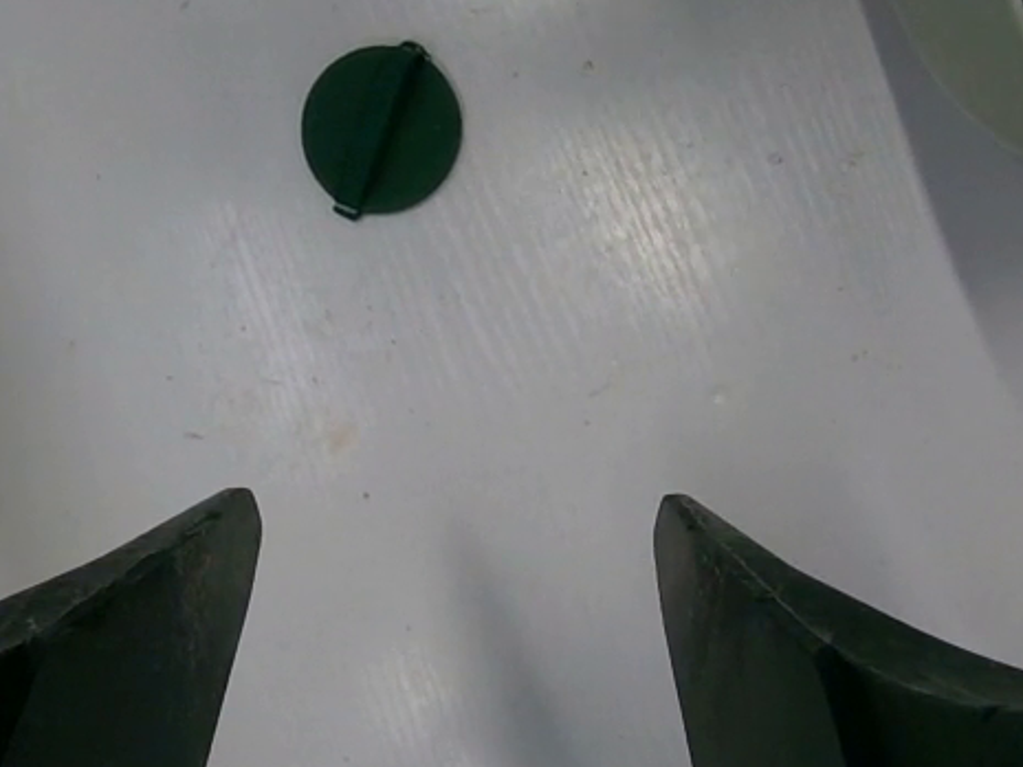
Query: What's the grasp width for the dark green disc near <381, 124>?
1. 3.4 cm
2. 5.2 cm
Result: 2.
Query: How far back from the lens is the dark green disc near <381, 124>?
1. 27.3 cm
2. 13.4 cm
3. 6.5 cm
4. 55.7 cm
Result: 1.
